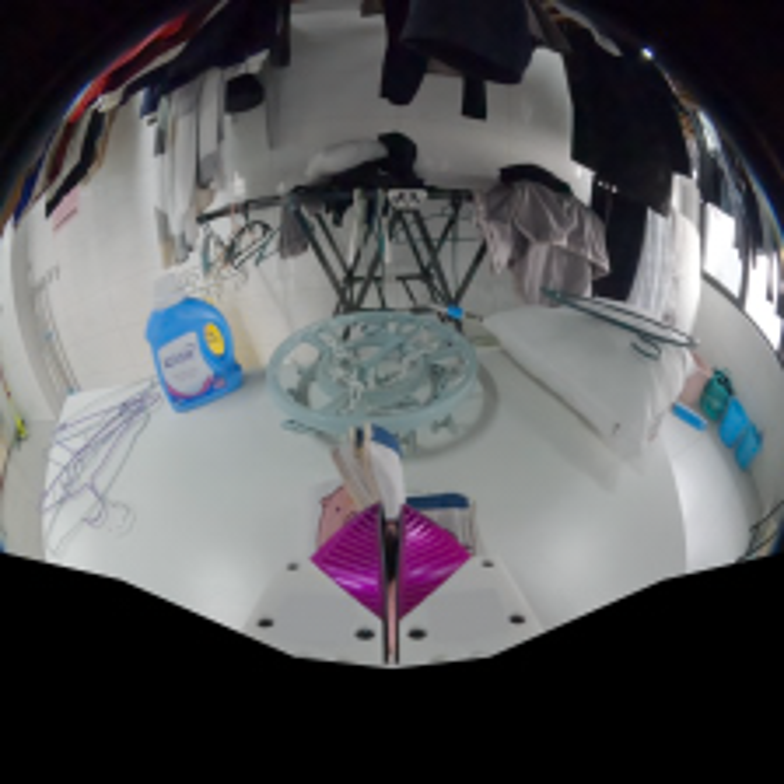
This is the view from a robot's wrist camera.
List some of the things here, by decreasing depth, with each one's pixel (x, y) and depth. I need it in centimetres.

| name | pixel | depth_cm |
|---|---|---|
| black folding rack | [351, 285] | 135.1 |
| gray garment | [292, 236] | 103.7 |
| black garment | [533, 173] | 88.7 |
| white pillow | [334, 159] | 88.0 |
| black garment | [624, 218] | 84.0 |
| gray garment | [544, 236] | 83.3 |
| blue detergent bottle | [190, 341] | 40.2 |
| white pillow | [589, 362] | 38.0 |

